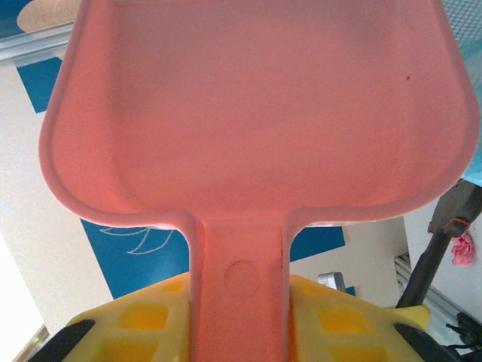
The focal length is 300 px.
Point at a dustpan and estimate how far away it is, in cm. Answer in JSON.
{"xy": [256, 105], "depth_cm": 11.9}
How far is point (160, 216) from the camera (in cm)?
7.9
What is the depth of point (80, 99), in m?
0.11
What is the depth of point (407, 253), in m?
0.79
